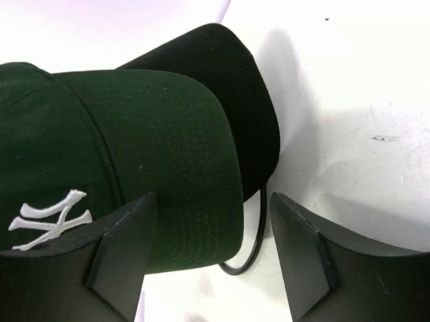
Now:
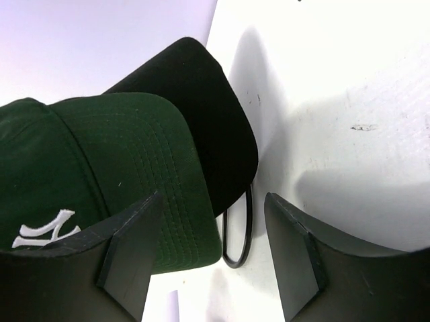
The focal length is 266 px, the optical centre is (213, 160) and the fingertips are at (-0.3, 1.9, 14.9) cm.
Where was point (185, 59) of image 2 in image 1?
[213, 44]
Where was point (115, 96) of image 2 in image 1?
[138, 73]
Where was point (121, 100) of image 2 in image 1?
[145, 77]
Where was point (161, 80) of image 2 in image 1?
[185, 63]
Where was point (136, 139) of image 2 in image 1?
[164, 119]
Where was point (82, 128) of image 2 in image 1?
[97, 102]
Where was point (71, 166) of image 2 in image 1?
[84, 141]
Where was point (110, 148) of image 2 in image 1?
[132, 126]
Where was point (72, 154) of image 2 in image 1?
[86, 129]
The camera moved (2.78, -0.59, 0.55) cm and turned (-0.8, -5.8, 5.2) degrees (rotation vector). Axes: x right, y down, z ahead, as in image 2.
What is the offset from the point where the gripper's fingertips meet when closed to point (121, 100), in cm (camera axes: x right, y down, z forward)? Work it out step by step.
In image 1: (145, 77)
Lens distortion: small
Without the rotation = (145, 77) rotated by (0.8, 5.8, -5.2) degrees = (166, 80)
Shift in x = 166 - 121 = 45 px
Pixels from centre = 166 - 213 = -47 px
Depth = (focal length * move right - pixels from centre * move ahead) / shift = (266 * 2.78 - (-47) * 0.55) / 45 = (739.48 - (-25.85)) / 45 = 765.33 / 45 = 17.0 cm
Right of the camera = (x - centre x) * depth / focal length = (121 - 213) * 17.0 / 266 = -5.9 cm
Down from the camera = (y - centre y) * depth / focal length = (100 - 160) * 17.0 / 266 = -3.8 cm
Offset = (right, down, depth) - fingertips = (-5.9, -3.8, 17.0) - (-0.3, 1.9, 14.9) = (-5.6, -5.7, 2.1) cm
Between the fingers? no
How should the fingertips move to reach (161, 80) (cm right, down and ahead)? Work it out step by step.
In image 1: (185, 63)
Lens distortion: small
Without the rotation = (185, 63) rotated by (0.8, 5.8, -5.2) degrees = (203, 61)
Shift in x = 203 - 161 = 42 px
Pixels from centre = 203 - 213 = -10 px
Depth = (focal length * move right - pixels from centre * move ahead) / shift = (266 * 2.78 - (-10) * 0.55) / 42 = (739.48 - (-5.5)) / 42 = 744.98 / 42 = 17.7 cm
Right of the camera = (x - centre x) * depth / focal length = (161 - 213) * 17.7 / 266 = -3.5 cm
Down from the camera = (y - centre y) * depth / focal length = (80 - 160) * 17.7 / 266 = -5.3 cm
Offset = (right, down, depth) - fingertips = (-3.5, -5.3, 17.7) - (-0.3, 1.9, 14.9) = (-3.2, -7.2, 2.8) cm
Between the fingers? no
